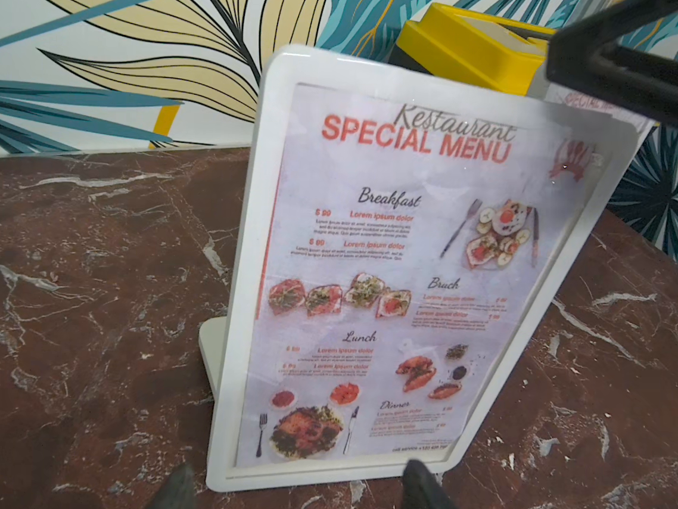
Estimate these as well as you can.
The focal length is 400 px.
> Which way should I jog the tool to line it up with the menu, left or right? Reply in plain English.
The side of the gripper that the menu is on is the right.
